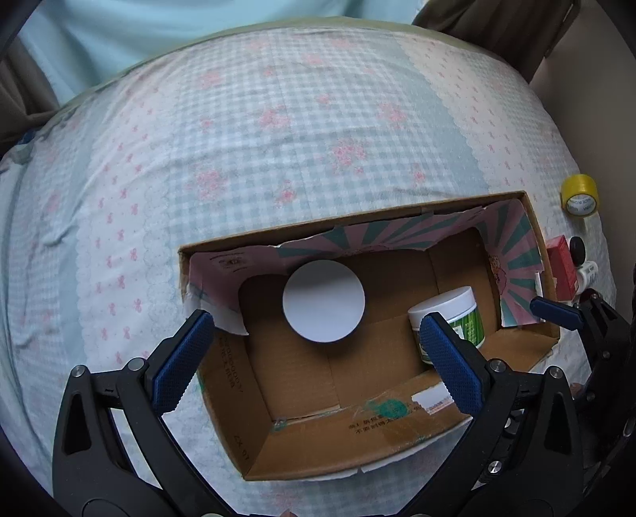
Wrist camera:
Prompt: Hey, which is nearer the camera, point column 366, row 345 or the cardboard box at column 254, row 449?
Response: cardboard box at column 254, row 449

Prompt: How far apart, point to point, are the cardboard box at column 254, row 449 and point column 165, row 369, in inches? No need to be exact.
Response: 5

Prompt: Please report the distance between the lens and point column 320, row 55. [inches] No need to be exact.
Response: 13

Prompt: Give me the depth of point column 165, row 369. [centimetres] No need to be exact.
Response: 7

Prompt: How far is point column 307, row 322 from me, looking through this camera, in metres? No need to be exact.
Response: 0.19

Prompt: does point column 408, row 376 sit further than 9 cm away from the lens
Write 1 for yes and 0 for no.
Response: 1

